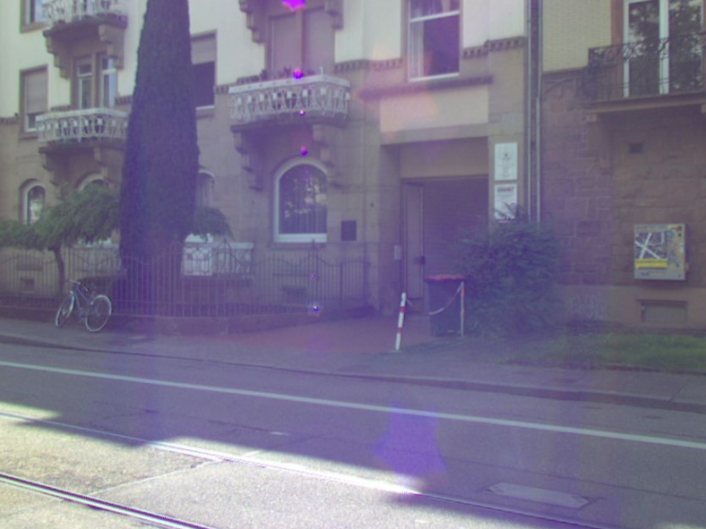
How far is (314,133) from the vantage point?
66.8 ft

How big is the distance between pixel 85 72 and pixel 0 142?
4245 mm

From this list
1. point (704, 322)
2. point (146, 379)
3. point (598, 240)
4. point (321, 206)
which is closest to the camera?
point (146, 379)

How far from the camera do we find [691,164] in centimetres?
1694

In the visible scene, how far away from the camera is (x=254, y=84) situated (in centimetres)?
2100

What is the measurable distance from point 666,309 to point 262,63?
11.2 meters

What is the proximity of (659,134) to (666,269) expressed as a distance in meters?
2.52

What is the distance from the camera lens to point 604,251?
58.6ft

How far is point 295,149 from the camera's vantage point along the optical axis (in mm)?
21784

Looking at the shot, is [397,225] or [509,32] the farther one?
[397,225]

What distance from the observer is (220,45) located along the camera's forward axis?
2370 cm

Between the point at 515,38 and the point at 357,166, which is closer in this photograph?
the point at 515,38

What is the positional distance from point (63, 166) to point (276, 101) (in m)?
9.19

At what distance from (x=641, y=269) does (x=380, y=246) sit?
5872 millimetres

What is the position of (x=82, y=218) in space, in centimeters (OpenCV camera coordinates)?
(-570, -94, 1847)

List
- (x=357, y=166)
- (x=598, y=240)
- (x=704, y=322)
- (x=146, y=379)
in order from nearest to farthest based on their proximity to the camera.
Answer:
(x=146, y=379), (x=704, y=322), (x=598, y=240), (x=357, y=166)

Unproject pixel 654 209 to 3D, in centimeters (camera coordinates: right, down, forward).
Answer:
(570, -102, 1733)

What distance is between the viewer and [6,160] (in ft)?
95.7

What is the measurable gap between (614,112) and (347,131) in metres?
6.41

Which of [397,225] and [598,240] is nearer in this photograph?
[598,240]

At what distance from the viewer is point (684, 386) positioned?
10812 mm

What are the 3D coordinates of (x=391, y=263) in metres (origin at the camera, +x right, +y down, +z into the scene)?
(0.86, -0.03, 20.93)

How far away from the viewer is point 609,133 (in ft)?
57.9
